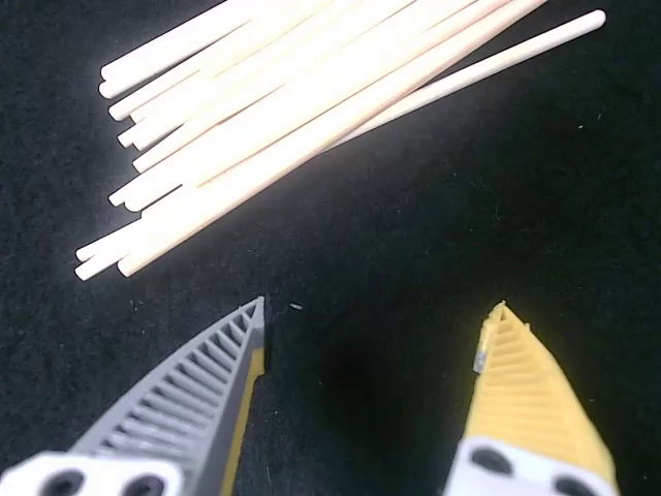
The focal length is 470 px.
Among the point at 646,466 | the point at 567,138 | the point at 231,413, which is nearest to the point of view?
the point at 231,413

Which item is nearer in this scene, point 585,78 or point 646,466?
point 646,466

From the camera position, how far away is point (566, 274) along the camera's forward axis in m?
0.147

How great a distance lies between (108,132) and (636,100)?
7.39 inches

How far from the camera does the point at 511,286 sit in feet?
0.485

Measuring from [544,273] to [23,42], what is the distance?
0.215 m

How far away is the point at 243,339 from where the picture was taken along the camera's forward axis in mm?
106

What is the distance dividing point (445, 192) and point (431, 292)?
0.114 ft

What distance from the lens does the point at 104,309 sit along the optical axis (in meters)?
0.159

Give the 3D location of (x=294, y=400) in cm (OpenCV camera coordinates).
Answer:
(-0.7, 4.9, 14.6)

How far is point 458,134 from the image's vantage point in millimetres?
164

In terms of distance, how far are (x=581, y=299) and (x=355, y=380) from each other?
74 mm

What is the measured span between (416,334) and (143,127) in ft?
0.391

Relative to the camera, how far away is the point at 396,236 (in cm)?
15.7

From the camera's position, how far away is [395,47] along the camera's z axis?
0.532ft

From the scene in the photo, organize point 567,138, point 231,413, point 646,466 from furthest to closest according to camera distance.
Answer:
point 567,138, point 646,466, point 231,413

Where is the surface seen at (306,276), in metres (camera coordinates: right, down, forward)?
(-0.004, 0.011, 0.156)

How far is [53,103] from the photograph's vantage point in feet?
0.595

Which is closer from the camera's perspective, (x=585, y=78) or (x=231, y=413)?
(x=231, y=413)

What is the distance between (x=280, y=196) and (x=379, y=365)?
2.59 inches

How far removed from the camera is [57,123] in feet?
0.587

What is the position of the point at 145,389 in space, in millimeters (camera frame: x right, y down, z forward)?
(-32, 27, 88)
